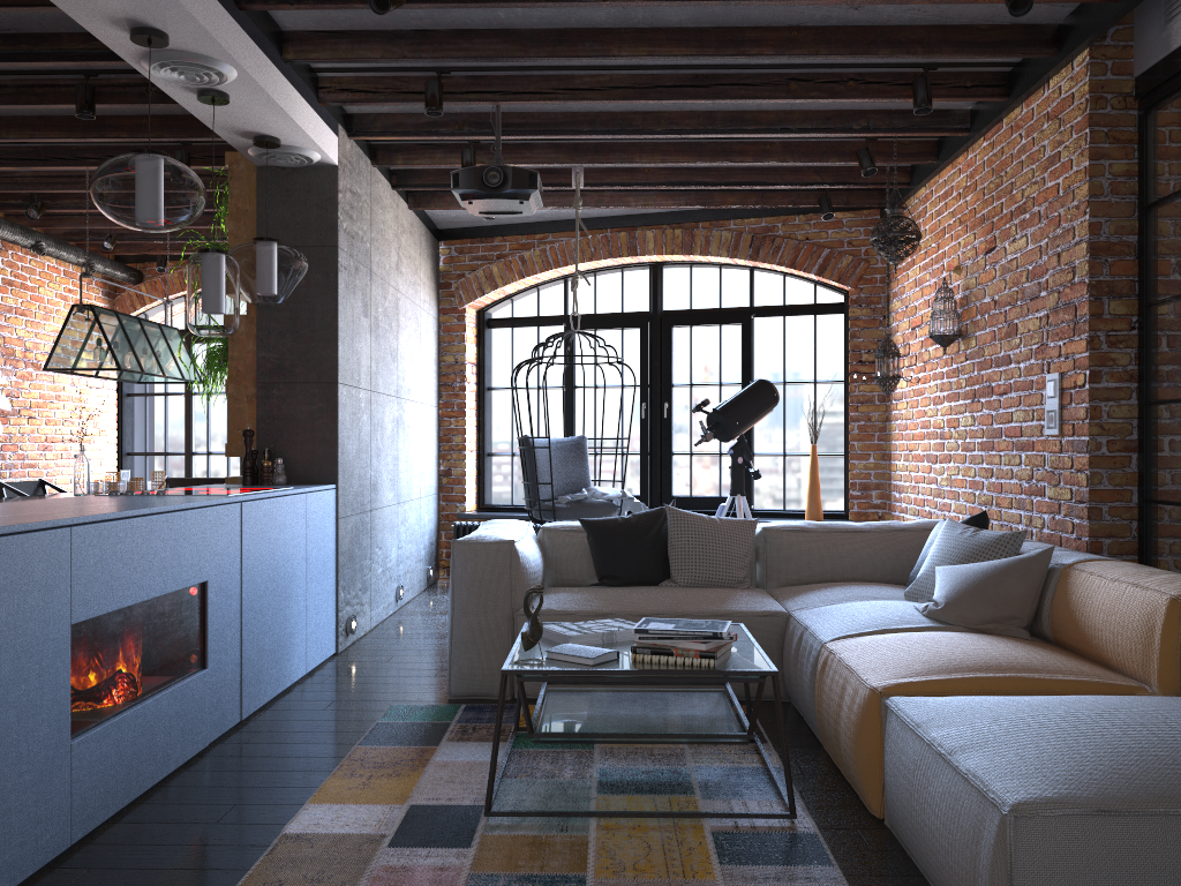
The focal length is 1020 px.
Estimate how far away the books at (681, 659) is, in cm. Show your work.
Opposite edges: (631, 659), (728, 659)
Physical size ≈ 28.2 cm
Apparent size = 728 - 631 = 97 px
Distance from the camera = focal length × physical size / apparent size = 1020 × 28.2 / 97 = 296.5 cm
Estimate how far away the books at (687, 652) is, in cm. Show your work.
Opposite edges: (632, 653), (731, 653)
Physical size ≈ 28.7 cm
Apparent size = 731 - 632 = 99 px
Distance from the camera = focal length × physical size / apparent size = 1020 × 28.7 / 99 = 295.7 cm
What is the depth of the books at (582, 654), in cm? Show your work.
Opposite edges: (548, 649), (618, 659)
Physical size ≈ 20.3 cm
Apparent size = √((618 - 548)² + (659 - 649)²) = 71 px
Distance from the camera = focal length × physical size / apparent size = 1020 × 20.3 / 71 = 291.6 cm
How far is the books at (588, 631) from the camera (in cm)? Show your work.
Opposite edges: (543, 633), (633, 632)
Physical size ≈ 29.2 cm
Apparent size = √((633 - 543)² + (633 - 632)²) = 90 px
Distance from the camera = focal length × physical size / apparent size = 1020 × 29.2 / 90 = 330.9 cm
